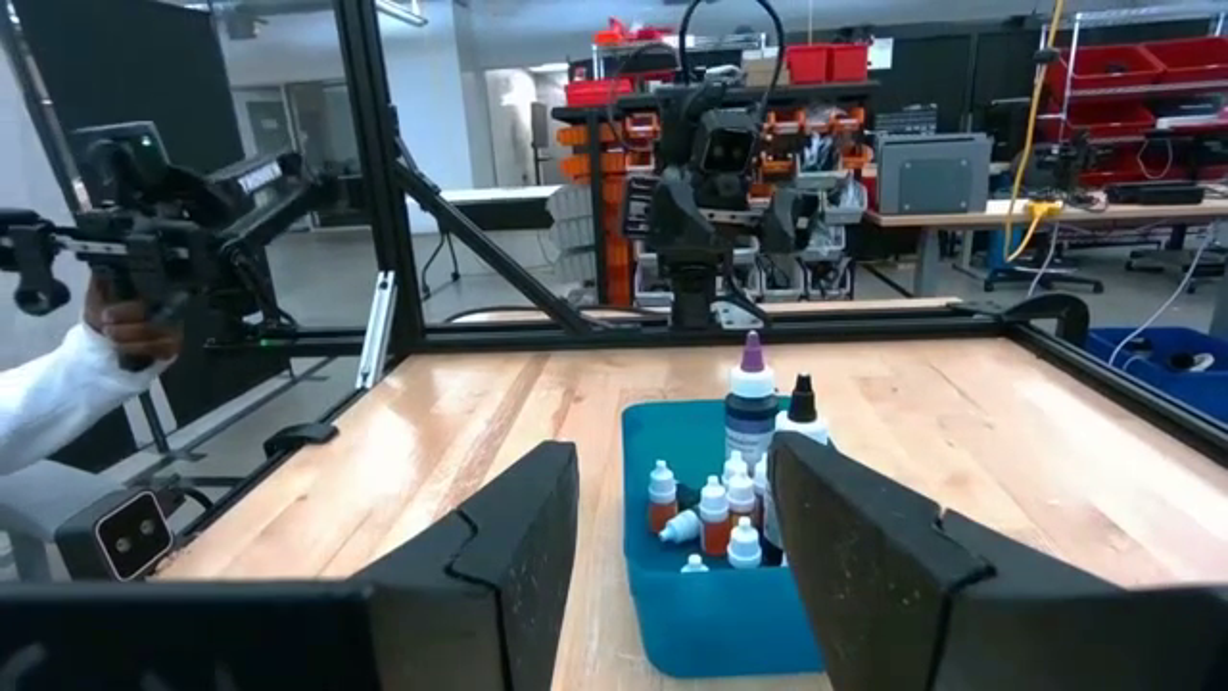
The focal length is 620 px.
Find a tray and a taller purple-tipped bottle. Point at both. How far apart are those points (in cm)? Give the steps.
Tray: pixel (710, 640), depth ≈ 27.9 cm
Taller purple-tipped bottle: pixel (753, 377), depth ≈ 38.6 cm
Offset in the image plane ≈ 12.1 cm
Depth offset = 38.6 - 27.9 = 10.7 cm
Straight-line distance = √(offset in the image plane² + depth offset²) = √(12.1² + 10.7²) = 16.2 cm
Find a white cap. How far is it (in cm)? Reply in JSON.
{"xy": [743, 536], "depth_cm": 34.6}
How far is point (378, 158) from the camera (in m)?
0.756
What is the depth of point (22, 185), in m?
2.365
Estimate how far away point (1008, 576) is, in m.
0.059
